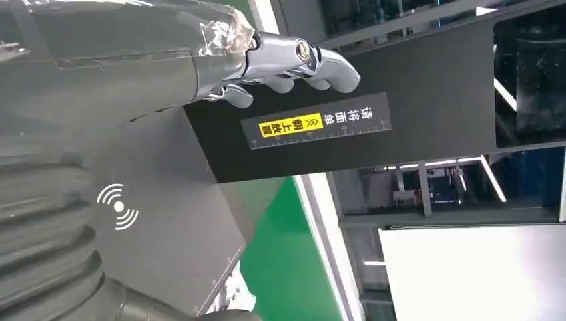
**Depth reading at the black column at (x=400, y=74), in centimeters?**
32 cm

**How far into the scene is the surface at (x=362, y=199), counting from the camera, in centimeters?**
321 cm

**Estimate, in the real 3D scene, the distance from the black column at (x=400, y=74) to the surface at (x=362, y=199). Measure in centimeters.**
302 cm

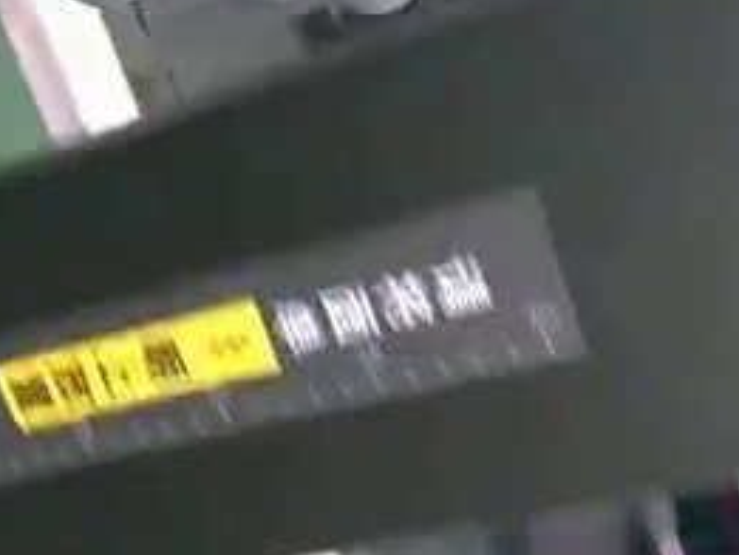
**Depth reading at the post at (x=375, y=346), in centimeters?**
36 cm

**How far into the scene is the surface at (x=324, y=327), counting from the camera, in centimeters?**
36 cm

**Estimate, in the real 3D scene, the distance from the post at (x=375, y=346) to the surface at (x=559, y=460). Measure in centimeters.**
6 cm

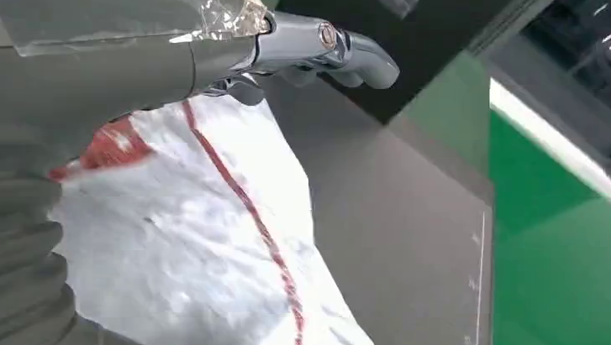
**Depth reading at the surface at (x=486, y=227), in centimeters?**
35 cm

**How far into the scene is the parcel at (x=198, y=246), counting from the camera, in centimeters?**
18 cm

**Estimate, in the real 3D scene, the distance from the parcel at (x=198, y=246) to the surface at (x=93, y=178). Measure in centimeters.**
6 cm

